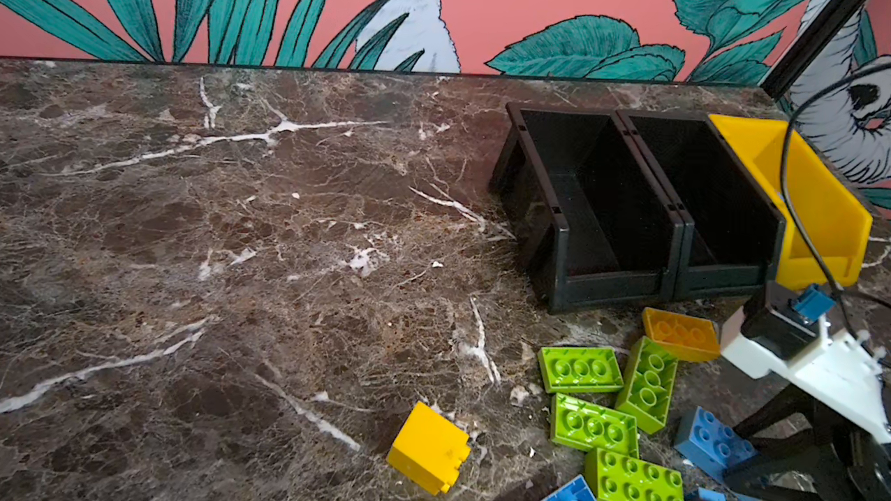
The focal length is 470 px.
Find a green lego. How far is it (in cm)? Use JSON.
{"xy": [636, 488], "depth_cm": 31.6}
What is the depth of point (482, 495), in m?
0.31
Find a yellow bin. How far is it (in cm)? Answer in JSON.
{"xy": [836, 221], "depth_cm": 49.3}
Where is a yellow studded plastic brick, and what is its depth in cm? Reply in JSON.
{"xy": [431, 451], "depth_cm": 28.7}
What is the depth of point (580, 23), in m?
0.63
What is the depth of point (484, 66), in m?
0.63
